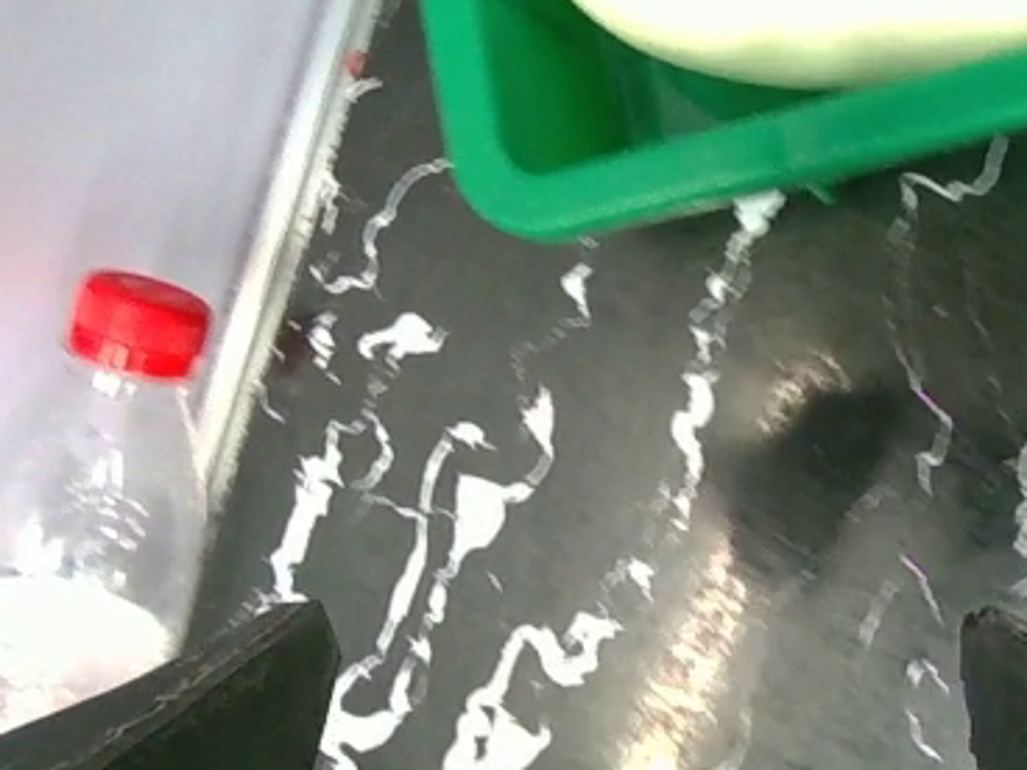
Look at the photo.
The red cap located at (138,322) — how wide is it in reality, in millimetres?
32 mm
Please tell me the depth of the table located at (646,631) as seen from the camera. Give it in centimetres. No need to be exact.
27 cm
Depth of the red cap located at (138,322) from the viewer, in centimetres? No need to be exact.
27 cm
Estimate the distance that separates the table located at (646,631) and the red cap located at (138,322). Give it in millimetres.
147 mm
